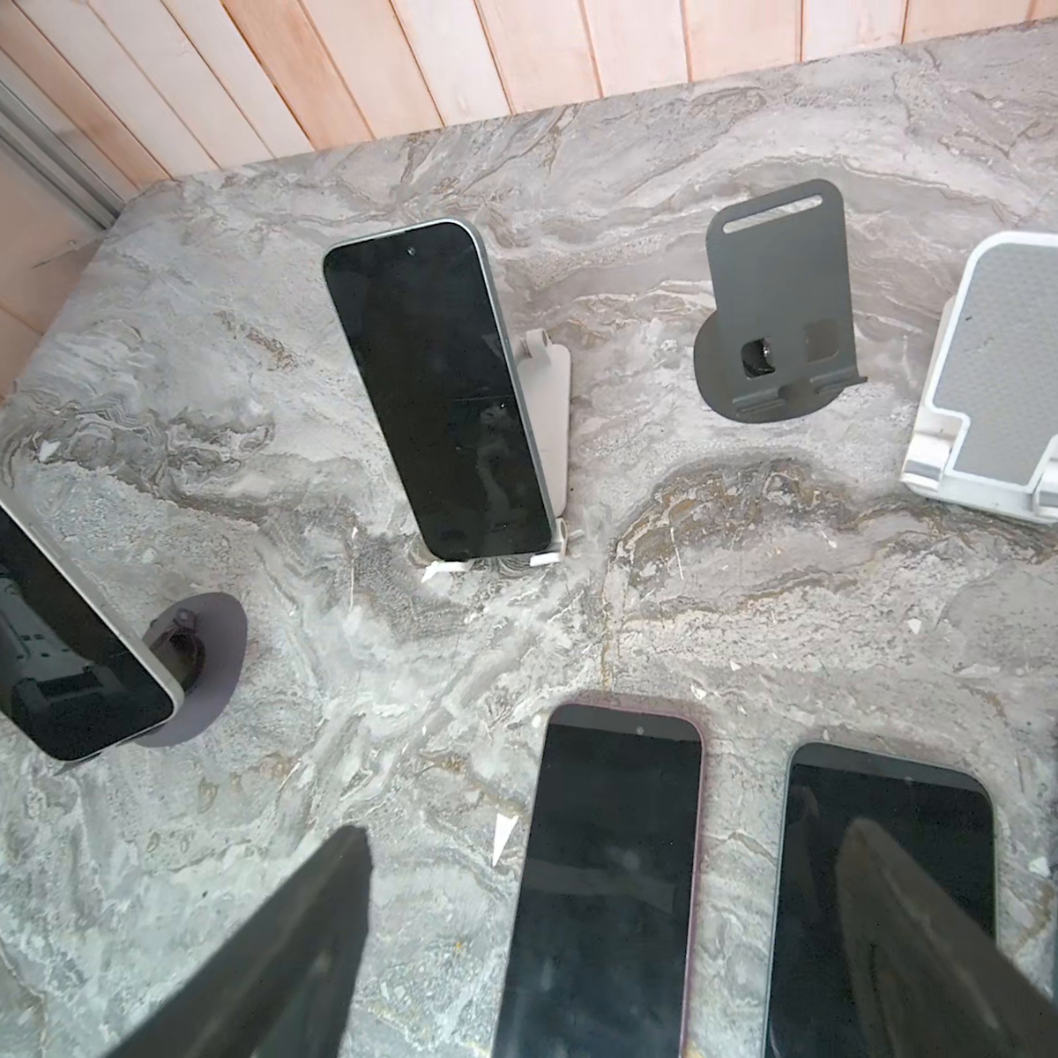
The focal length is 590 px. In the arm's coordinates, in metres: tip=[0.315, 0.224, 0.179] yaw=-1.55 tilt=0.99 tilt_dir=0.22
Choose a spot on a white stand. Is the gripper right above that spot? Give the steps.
White stand: at (540, 358)
Where the gripper would land: (718, 852)
Offset right in the image ~ -0.078 m
Offset up in the image ~ 0.243 m
Image right, in the arm's axes = (cos(yaw), sin(yaw)) = (cos(-1.55), sin(-1.55)) = (0.021, -1.000)
Image up, in the arm's axes = (-sin(yaw), cos(yaw)) = (1.000, 0.021)
Move = offset right * image right + offset up * image up = -0.078 * (0.021, -1.000) + 0.243 * (1.000, 0.021) = (0.241, 0.083) m
Target = tip + move = (0.315, 0.224) + (0.241, 0.083) = (0.556, 0.307) m
Length of the move = sqrt(0.241**2 + 0.083**2) = 0.255 m
Lined up (within 0.02 m)? 0.255 >= 0.02, so no
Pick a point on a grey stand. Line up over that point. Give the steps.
Grey stand: at (776, 346)
Where the gripper would land: (718, 852)
Offset right in the image ~ 0.051 m
Offset up in the image ~ 0.192 m
Image right, in the arm's axes = (cos(yaw), sin(yaw)) = (cos(-1.55), sin(-1.55)) = (0.021, -1.000)
Image up, in the arm's axes = (-sin(yaw), cos(yaw)) = (1.000, 0.021)
Move = offset right * image right + offset up * image up = 0.051 * (0.021, -1.000) + 0.192 * (1.000, 0.021) = (0.193, -0.047) m
Target = tip + move = (0.315, 0.224) + (0.193, -0.047) = (0.508, 0.177) m
Length of the move = sqrt(0.193**2 + (-0.047)**2) = 0.199 m
Lined up already (within 0.02 m)? 0.199 >= 0.02, so no
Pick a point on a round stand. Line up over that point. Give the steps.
Round stand: at (199, 633)
Where the gripper would land: (718, 852)
Offset right in the image ~ -0.295 m
Offset up in the image ~ 0.111 m
Image right, in the arm's axes = (cos(yaw), sin(yaw)) = (cos(-1.55), sin(-1.55)) = (0.021, -1.000)
Image up, in the arm's axes = (-sin(yaw), cos(yaw)) = (1.000, 0.021)
Move = offset right * image right + offset up * image up = -0.295 * (0.021, -1.000) + 0.111 * (1.000, 0.021) = (0.105, 0.297) m
Target = tip + move = (0.315, 0.224) + (0.105, 0.297) = (0.420, 0.521) m
Length of the move = sqrt(0.105**2 + 0.297**2) = 0.315 m
Lined up already (within 0.02 m)? 0.315 >= 0.02, so no
